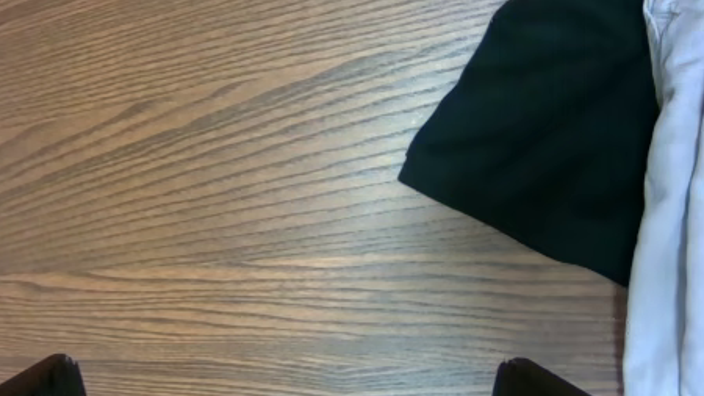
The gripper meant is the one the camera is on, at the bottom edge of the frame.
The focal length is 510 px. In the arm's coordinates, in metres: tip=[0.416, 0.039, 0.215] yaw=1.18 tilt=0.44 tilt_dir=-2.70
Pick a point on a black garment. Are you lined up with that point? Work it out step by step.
Black garment: pixel (529, 147)
Where the gripper would land: (412, 209)
Error right in the picture: about 0.060 m
Error up in the picture: about 0.038 m
Picture right, in the arm's axes = (cos(yaw), sin(yaw)) = (cos(1.18), sin(1.18)) = (0.381, 0.925)
Picture up, in the arm's axes = (-sin(yaw), cos(yaw)) = (-0.925, 0.381)
Move = error right * picture right + error up * picture up = 0.060 * (0.381, 0.925) + 0.038 * (-0.925, 0.381) = (-0.012, 0.070) m
New position = tip + move = (0.416, 0.039) + (-0.012, 0.070) = (0.404, 0.109) m
Length of the move = sqrt((-0.012)^2 + 0.070^2) = 0.071 m
Lined up (within 0.02 m)? 0.071 >= 0.02, so no
